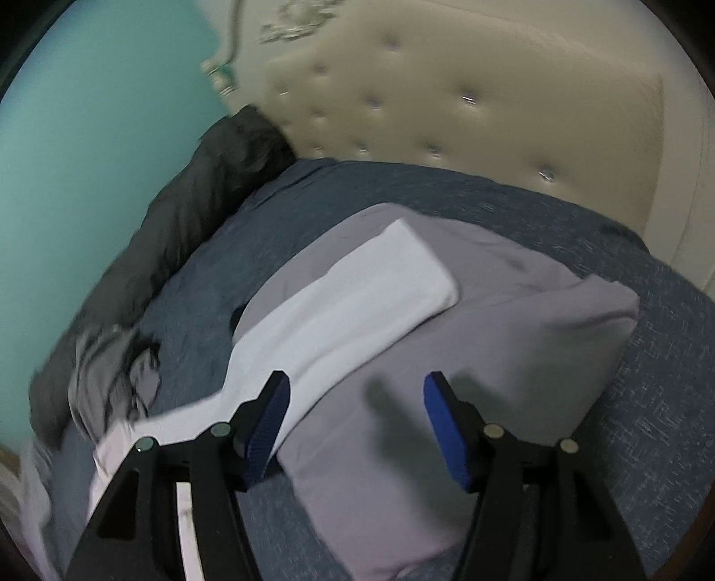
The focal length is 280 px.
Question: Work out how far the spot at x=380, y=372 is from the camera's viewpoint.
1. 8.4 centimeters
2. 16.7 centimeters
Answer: 2

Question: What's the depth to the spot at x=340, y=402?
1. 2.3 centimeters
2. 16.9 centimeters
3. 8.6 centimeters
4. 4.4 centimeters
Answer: 2

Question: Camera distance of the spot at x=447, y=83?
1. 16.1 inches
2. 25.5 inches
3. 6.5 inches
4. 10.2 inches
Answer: 4

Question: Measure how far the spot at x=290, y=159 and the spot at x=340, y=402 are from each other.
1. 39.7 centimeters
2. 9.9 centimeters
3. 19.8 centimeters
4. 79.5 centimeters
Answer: 4

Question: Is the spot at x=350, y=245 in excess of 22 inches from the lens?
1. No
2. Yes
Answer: 1

